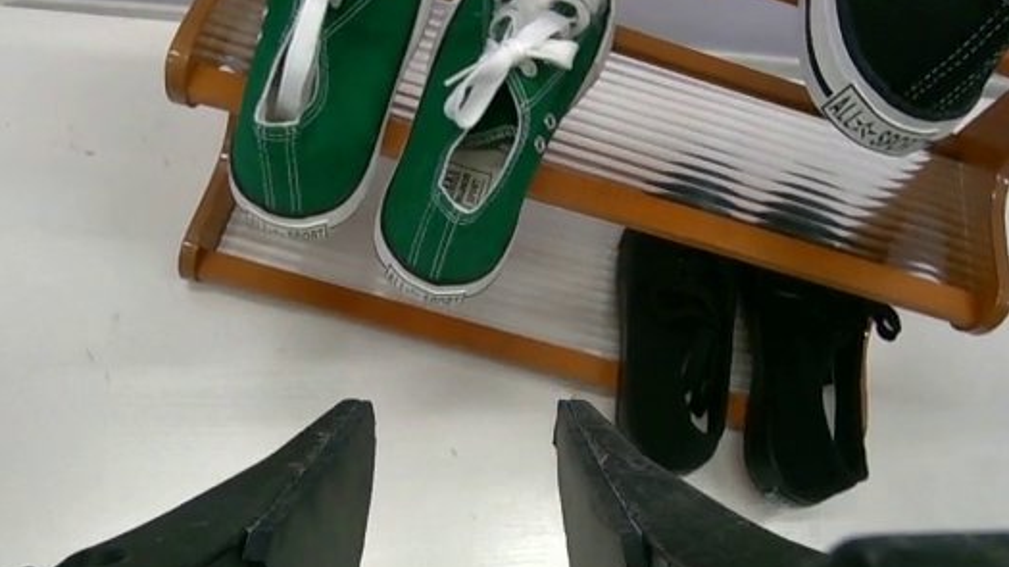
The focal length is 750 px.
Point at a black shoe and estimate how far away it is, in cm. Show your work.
Position in the image: (673, 289)
Opposite edges: (621, 351), (731, 351)
Span in the image = 731 - 621 = 110 px
Actual span ≈ 7.1 cm
Depth = focal length * actual span / span in the image = 750 * 7.1 / 110 = 48.4 cm
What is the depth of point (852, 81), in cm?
26.7
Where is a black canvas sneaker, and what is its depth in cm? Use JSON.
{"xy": [913, 10], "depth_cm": 25.2}
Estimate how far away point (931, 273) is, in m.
0.465
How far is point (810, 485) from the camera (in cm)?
47.8
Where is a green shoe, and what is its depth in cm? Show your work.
Position in the image: (331, 100)
Opposite edges: (262, 34), (404, 65)
Span in the image = sqrt((404 - 262)^2 + (65 - 34)^2) = 145 px
Actual span ≈ 7.4 cm
Depth = focal length * actual span / span in the image = 750 * 7.4 / 145 = 38.3 cm
